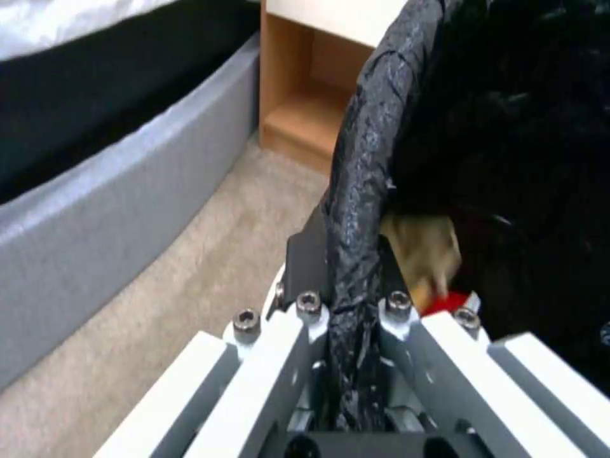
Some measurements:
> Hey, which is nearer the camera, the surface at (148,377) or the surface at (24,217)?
The surface at (24,217)
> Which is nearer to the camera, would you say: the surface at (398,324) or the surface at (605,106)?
The surface at (398,324)
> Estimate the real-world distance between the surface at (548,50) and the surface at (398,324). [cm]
15.9 cm
